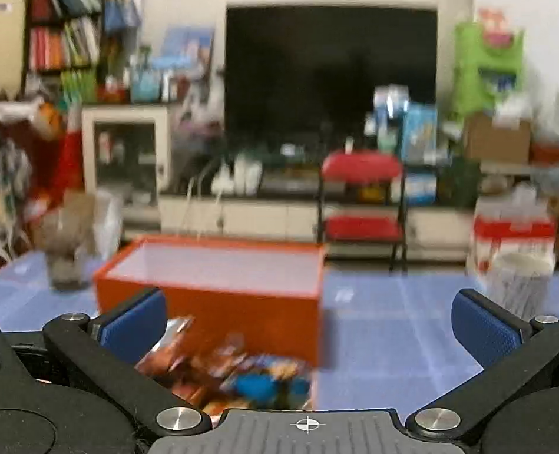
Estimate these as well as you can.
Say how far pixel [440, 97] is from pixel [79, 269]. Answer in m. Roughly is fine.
2.02 m
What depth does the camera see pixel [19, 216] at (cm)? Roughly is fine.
165 cm
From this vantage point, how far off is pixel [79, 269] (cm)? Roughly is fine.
70 cm
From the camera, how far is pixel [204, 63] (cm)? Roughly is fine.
228 cm
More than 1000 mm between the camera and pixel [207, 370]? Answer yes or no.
No
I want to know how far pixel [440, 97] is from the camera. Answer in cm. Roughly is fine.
214 cm
